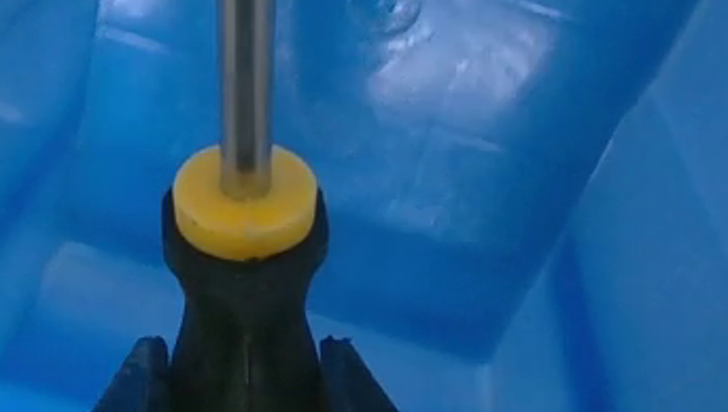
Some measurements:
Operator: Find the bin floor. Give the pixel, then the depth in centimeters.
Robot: (678, 52), 20.7 centimeters
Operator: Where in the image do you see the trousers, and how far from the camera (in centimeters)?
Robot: Trousers not visible
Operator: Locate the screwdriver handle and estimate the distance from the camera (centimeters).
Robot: (245, 351), 11.8 centimeters
